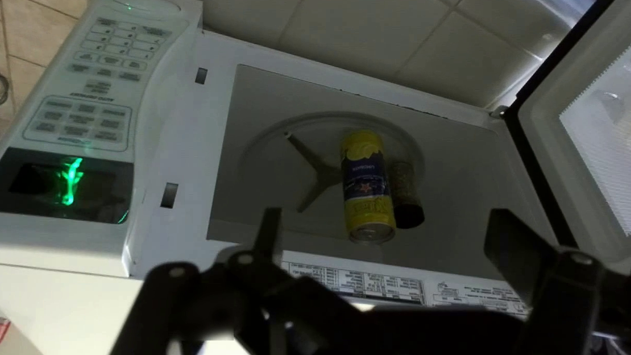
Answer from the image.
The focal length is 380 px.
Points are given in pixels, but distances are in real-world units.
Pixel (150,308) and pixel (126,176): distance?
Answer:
I get 188 mm.
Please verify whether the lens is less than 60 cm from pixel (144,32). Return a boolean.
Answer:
True
